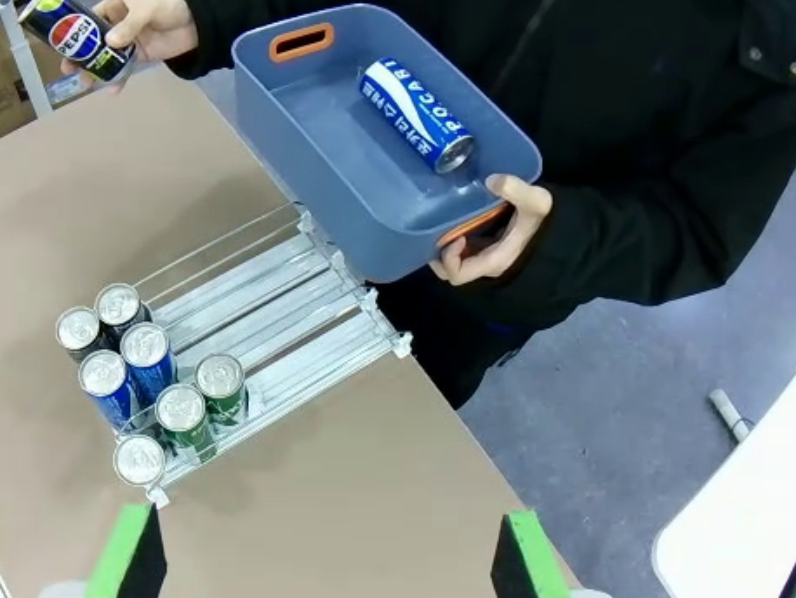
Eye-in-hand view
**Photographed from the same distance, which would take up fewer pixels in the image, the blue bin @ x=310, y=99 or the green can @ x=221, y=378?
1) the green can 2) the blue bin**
1) the green can

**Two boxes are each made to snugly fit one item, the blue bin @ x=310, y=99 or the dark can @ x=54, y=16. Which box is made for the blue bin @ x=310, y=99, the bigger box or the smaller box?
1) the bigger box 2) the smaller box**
1) the bigger box

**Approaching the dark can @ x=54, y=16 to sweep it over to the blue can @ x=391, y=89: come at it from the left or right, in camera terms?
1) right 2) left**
2) left

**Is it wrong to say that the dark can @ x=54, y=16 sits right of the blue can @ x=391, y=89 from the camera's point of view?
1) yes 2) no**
1) yes

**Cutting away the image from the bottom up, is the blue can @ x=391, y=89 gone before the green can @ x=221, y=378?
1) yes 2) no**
2) no

